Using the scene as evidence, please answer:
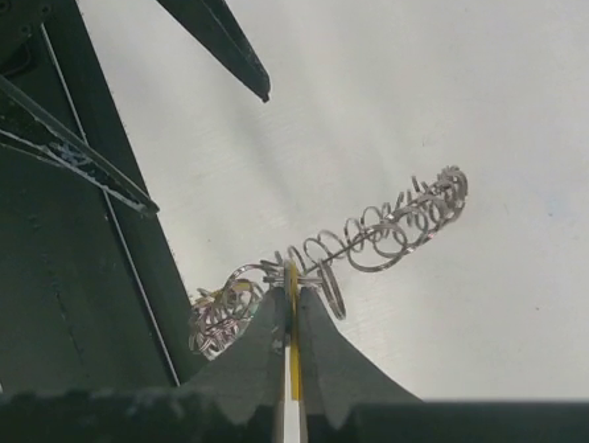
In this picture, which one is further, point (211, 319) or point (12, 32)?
point (211, 319)

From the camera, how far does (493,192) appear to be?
0.42 m

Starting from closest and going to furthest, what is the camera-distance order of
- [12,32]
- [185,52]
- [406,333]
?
1. [12,32]
2. [406,333]
3. [185,52]

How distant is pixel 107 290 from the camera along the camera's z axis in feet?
1.36

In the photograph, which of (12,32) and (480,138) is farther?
(480,138)

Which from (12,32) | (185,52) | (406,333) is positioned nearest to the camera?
(12,32)

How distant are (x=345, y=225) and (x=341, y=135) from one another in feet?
0.24

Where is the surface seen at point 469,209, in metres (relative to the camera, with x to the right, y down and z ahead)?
(0.143, -0.010, 0.420)

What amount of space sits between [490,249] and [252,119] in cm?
22.2

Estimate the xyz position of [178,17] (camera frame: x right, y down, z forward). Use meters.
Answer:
(-0.041, -0.072, 0.185)

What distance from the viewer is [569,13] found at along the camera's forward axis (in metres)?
0.44

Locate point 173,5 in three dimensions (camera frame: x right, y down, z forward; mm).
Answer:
(-42, -75, 181)

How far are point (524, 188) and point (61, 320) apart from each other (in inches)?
15.44

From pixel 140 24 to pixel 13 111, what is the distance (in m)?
0.33

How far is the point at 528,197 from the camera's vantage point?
0.42m

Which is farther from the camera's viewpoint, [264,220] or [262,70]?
[264,220]

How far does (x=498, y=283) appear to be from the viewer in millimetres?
414

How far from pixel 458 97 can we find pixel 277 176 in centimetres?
16.4

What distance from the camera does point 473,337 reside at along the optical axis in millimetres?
409

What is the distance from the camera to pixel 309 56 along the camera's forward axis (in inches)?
17.16

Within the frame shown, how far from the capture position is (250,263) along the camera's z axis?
41.9 cm

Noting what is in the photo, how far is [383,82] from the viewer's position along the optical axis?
1.418 feet

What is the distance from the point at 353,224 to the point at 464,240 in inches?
3.59
